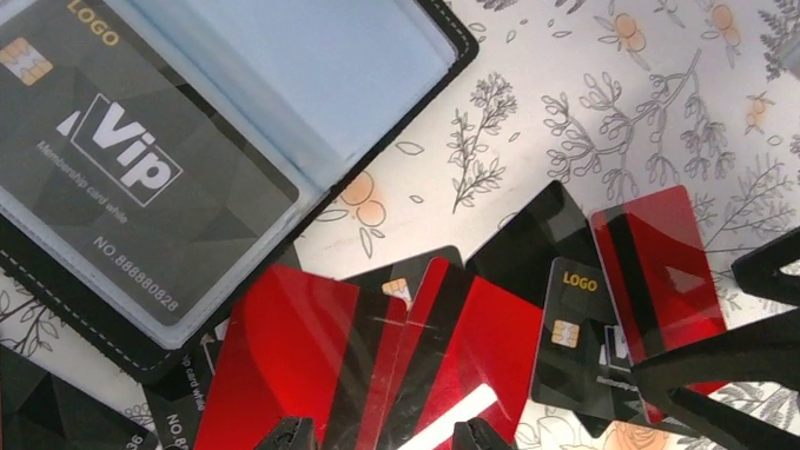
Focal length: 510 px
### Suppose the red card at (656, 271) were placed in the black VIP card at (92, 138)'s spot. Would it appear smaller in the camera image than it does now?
No.

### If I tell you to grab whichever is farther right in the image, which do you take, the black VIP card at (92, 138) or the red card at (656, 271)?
The red card.

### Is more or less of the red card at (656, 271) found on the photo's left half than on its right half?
Less.

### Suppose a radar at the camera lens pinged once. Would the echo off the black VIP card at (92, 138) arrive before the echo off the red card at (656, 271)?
Yes.

